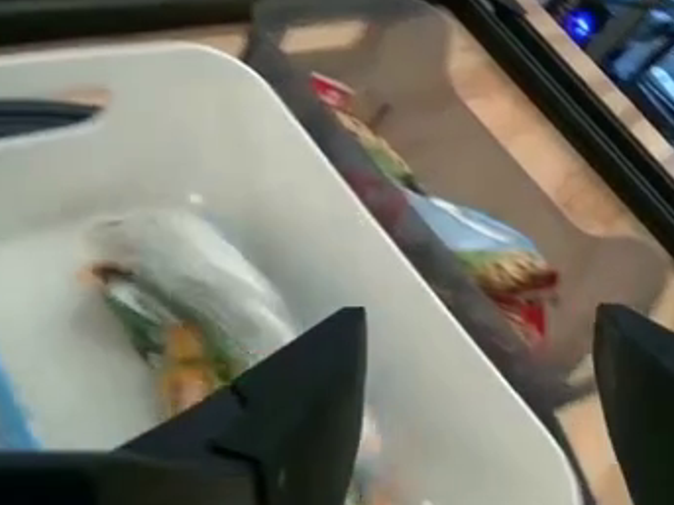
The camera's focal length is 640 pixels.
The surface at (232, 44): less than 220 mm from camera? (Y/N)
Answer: N
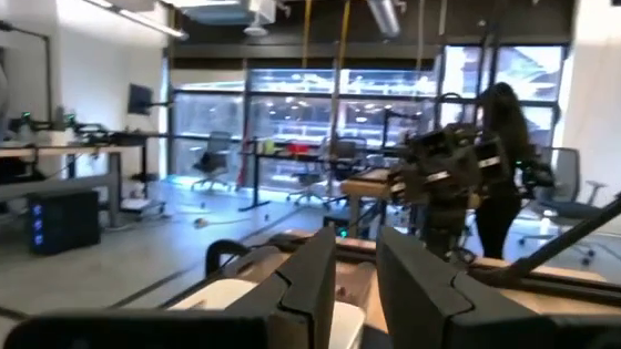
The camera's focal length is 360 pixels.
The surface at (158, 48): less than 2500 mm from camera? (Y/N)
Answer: N
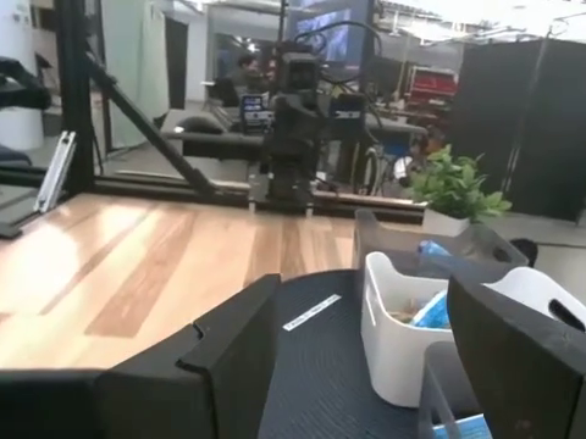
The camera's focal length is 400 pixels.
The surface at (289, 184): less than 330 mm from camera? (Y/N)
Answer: N
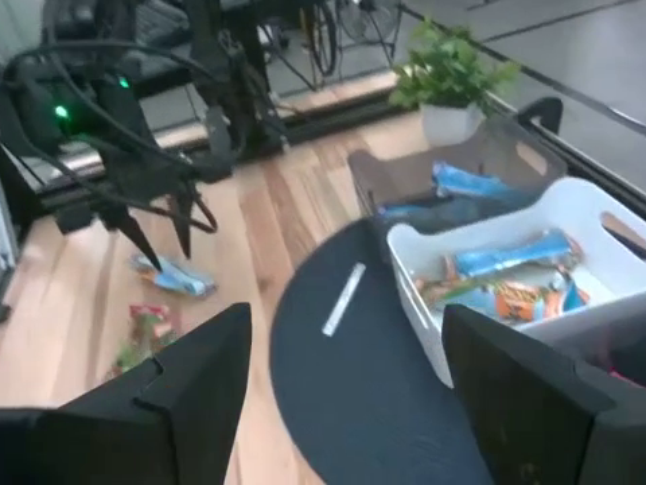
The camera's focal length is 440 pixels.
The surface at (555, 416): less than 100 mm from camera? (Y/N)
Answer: Y
